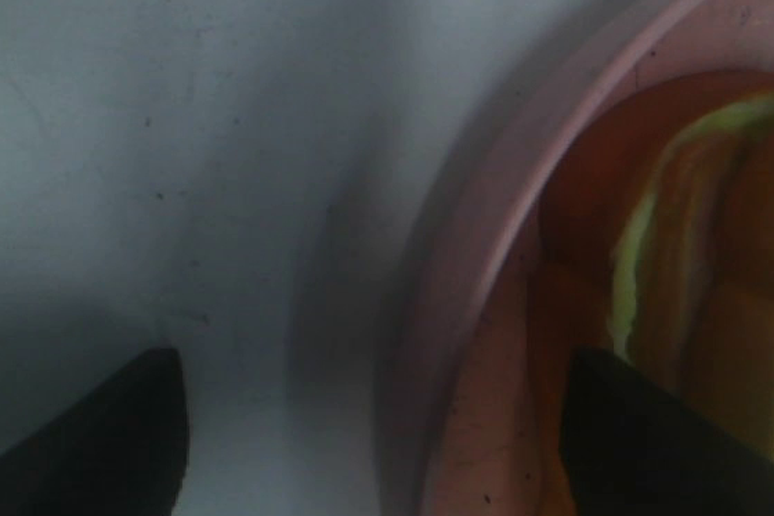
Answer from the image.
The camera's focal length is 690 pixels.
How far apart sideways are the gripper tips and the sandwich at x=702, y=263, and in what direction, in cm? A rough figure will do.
6 cm right
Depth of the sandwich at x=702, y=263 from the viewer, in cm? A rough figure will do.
13 cm
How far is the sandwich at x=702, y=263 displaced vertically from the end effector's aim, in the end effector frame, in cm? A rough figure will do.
2 cm up
